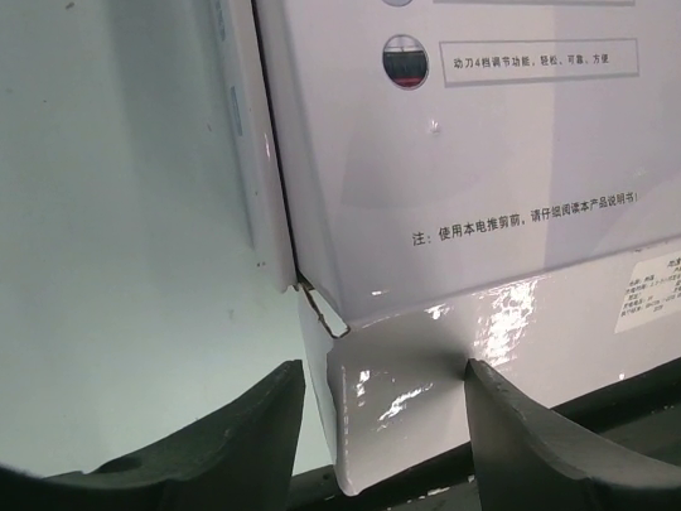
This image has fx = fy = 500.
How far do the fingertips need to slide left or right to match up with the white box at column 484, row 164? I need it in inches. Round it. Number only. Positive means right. +1
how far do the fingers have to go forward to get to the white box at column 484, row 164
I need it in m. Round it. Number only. 0.03
